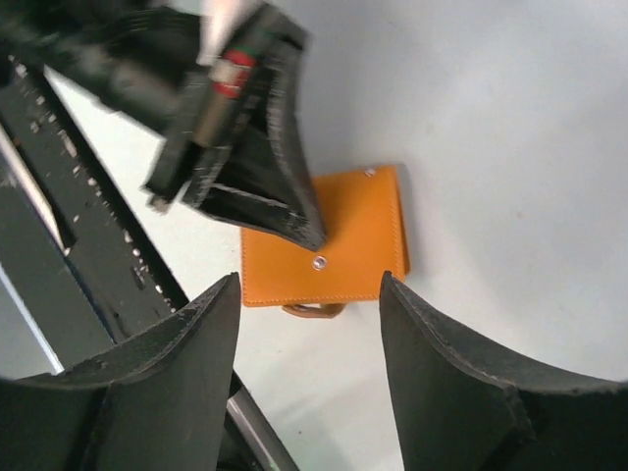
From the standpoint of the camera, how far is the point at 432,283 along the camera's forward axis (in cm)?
27.1

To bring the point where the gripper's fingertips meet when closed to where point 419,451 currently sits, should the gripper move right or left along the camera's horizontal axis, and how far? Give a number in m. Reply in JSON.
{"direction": "right", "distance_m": 0.026}

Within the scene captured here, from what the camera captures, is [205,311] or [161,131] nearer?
[205,311]

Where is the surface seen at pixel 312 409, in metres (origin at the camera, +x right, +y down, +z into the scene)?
(-0.001, 0.124, 0.300)

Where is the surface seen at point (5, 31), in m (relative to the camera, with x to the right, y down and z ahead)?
(-0.107, -0.071, 0.145)

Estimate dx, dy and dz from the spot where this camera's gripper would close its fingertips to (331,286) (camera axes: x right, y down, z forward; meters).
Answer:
(0.012, 0.014, 0.110)

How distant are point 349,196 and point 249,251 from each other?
0.075m

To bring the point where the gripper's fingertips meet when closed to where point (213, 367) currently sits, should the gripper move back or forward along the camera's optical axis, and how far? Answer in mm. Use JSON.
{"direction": "back", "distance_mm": 42}

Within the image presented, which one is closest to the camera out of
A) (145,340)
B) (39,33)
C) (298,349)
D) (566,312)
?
(145,340)

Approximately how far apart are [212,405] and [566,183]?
0.770ft

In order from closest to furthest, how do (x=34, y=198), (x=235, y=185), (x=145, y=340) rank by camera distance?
(x=145, y=340), (x=235, y=185), (x=34, y=198)

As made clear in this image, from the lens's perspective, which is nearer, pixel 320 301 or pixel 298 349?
pixel 320 301

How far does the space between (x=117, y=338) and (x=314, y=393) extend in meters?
0.163

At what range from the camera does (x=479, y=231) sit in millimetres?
261

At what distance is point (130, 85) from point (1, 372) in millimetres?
324

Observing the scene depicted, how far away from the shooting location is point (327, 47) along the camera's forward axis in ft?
0.903

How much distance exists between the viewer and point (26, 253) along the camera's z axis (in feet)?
1.142

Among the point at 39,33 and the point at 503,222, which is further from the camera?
the point at 503,222

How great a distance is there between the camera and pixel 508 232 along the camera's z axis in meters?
0.256

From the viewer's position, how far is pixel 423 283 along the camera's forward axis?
0.892 ft

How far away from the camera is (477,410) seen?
0.063m

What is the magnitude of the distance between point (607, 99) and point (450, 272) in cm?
13.2

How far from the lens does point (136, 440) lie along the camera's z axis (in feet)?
0.201

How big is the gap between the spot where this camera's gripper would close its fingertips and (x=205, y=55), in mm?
97

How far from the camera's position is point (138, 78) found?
183mm

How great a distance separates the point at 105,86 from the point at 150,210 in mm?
145

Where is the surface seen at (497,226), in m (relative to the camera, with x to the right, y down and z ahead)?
(0.112, -0.006, 0.258)
